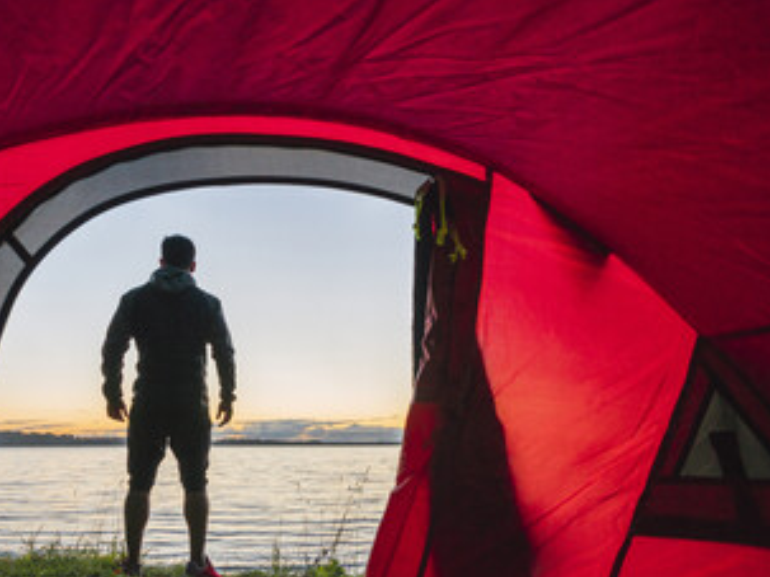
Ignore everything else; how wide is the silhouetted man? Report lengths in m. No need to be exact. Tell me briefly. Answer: In reality, the silhouetted man is 0.7 meters wide.
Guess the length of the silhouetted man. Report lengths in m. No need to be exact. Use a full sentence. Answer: The object referred to as the silhouetted man is roughly 1.8 meters long.
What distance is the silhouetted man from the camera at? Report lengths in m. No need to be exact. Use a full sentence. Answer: From the look of it, the silhouetted man is 4.1 meters from the camera.
